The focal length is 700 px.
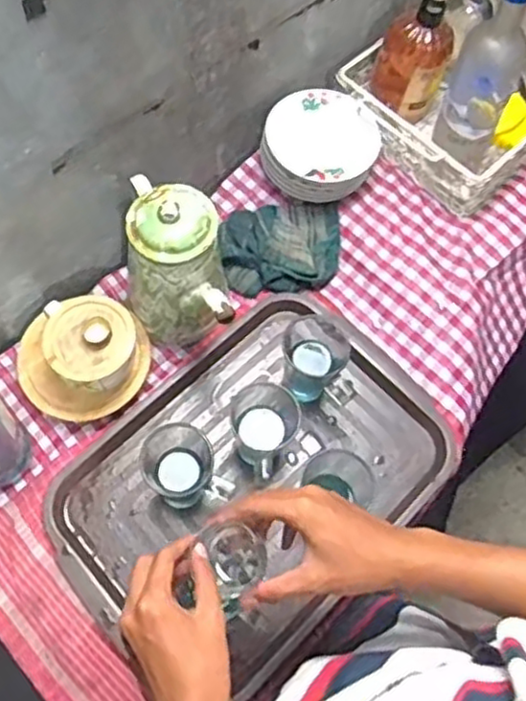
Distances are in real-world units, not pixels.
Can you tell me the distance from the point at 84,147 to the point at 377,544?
18.78 inches

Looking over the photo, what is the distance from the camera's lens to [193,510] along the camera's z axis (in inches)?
31.81

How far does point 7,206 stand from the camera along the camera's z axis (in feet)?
2.284

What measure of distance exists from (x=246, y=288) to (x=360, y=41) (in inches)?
15.67

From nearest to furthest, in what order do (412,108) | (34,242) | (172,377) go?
(34,242), (172,377), (412,108)

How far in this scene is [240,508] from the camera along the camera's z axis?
58.5 cm

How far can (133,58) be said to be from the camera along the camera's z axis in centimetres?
66.4

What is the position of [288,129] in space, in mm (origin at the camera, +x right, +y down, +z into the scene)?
(34, -294, 897)

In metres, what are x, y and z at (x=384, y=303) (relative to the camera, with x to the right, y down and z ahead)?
(0.158, -0.065, 0.915)

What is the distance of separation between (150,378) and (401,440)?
310 millimetres

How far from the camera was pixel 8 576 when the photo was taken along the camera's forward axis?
767 millimetres

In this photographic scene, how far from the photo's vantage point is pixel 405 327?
2.947 feet

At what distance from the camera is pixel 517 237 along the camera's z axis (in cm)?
94.9

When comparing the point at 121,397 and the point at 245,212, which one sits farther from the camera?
the point at 245,212

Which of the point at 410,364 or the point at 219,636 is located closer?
the point at 219,636

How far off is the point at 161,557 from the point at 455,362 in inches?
19.19

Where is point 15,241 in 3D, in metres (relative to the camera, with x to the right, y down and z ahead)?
(-0.272, -0.121, 0.745)

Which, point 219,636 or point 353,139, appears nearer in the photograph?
point 219,636

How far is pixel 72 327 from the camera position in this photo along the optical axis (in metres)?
0.763

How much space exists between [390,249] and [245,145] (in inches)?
9.67

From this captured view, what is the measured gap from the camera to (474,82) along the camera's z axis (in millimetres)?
811

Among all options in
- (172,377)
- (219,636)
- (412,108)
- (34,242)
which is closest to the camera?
(219,636)

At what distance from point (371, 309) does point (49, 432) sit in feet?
1.414
